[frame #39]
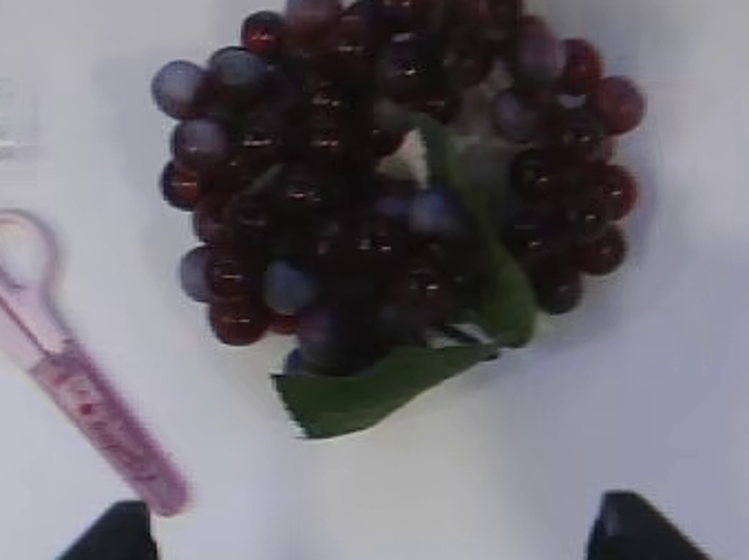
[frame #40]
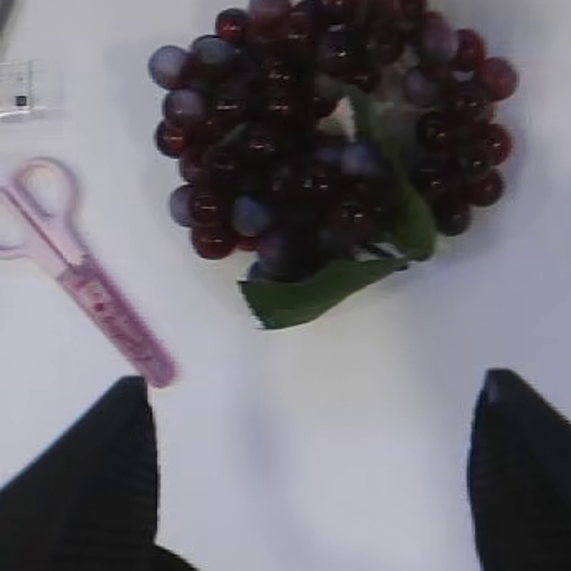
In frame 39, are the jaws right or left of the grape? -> right
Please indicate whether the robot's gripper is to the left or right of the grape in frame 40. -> right
